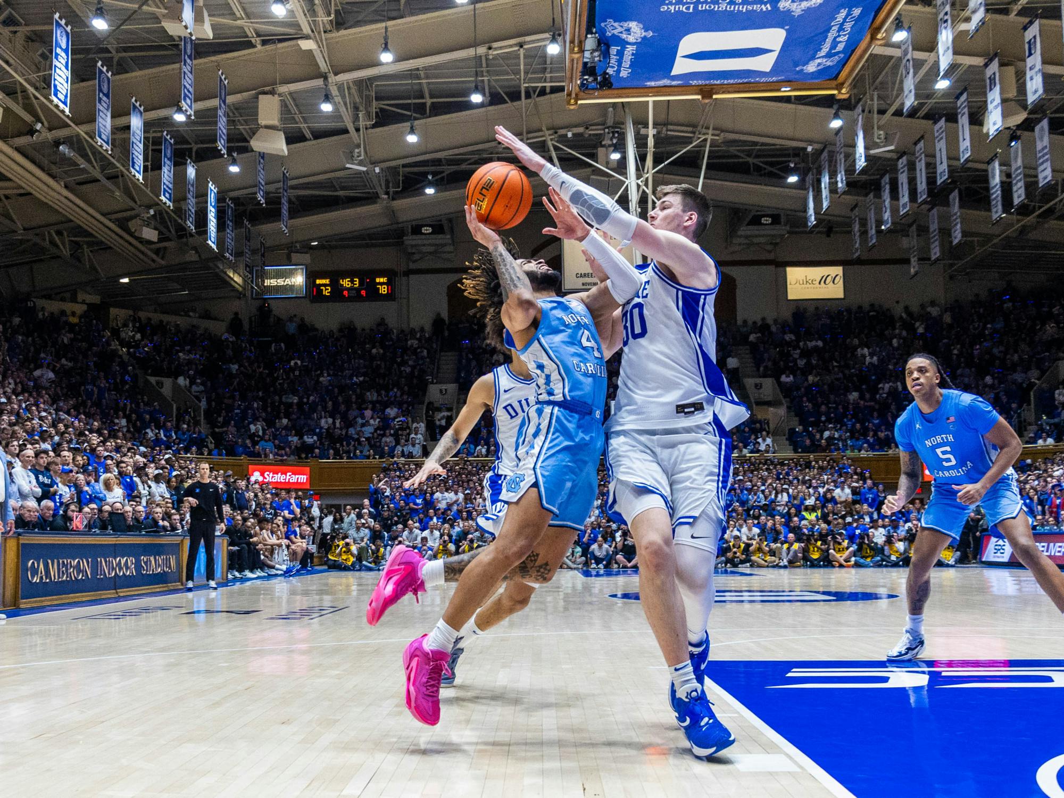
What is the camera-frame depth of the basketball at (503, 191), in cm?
391.2
